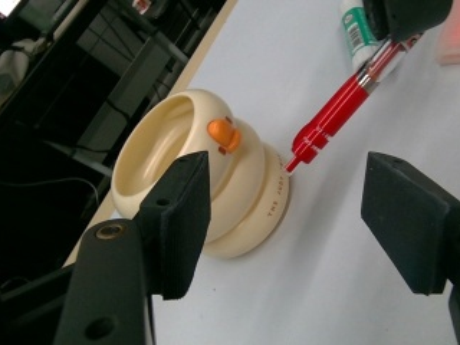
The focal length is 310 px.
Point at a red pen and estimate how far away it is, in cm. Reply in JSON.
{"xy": [321, 128], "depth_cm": 14.5}
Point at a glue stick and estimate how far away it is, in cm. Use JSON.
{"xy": [361, 40], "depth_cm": 24.6}
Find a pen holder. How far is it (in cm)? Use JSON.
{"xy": [240, 155], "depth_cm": 20.1}
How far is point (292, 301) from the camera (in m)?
0.201
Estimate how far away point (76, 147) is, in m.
1.443
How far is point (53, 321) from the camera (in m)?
0.065
